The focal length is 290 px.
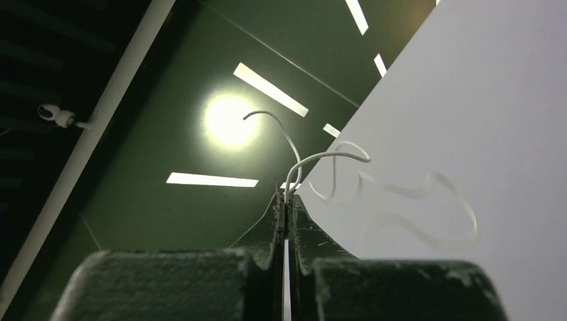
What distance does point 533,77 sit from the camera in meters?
0.55

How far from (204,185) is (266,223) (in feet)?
4.53

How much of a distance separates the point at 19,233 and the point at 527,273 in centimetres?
213.9

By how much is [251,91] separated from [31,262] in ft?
5.17

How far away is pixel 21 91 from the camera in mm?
1163

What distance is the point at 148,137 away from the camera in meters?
1.43

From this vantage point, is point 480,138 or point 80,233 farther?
point 80,233

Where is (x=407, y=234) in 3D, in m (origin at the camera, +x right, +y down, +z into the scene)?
(0.264, 0.163, 0.637)

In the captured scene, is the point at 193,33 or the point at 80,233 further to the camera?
the point at 80,233

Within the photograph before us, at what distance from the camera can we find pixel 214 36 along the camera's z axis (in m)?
1.37

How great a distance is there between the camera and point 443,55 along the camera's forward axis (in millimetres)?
624

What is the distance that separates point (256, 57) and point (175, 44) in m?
0.39

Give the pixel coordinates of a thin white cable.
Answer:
(335,157)

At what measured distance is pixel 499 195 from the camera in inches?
22.36

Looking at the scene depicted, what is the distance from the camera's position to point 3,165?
4.244 ft

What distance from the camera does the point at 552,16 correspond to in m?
0.55

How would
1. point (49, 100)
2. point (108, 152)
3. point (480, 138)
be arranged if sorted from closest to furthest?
point (480, 138) < point (49, 100) < point (108, 152)

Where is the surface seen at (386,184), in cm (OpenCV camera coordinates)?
(22.6, 5.4, 66.1)
